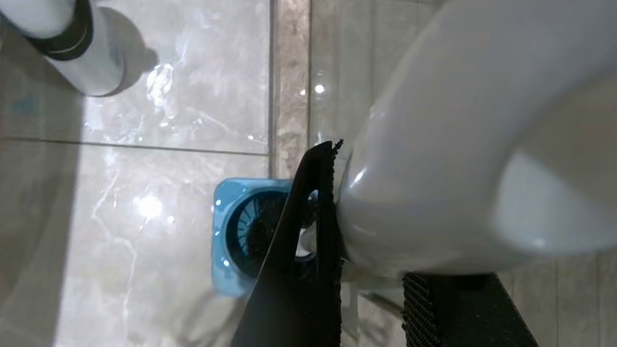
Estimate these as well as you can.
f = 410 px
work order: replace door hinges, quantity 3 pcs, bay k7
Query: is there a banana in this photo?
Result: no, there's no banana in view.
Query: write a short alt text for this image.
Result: a black gripper by a glossy white object and a blue container, over pale tiles.
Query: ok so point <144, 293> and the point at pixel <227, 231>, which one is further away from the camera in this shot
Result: point <144, 293>
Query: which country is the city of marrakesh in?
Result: morocco
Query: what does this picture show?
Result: black gripper fingers are next to a big, shiny white rounded object, with a blue container and a white cylindrical item on a glossy tiled surface.
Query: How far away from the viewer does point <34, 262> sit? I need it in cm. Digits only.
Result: 48.1
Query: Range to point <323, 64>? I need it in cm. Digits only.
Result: 54.1
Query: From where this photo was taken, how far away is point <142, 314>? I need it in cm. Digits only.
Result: 50.3
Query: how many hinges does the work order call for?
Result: 3 pcs
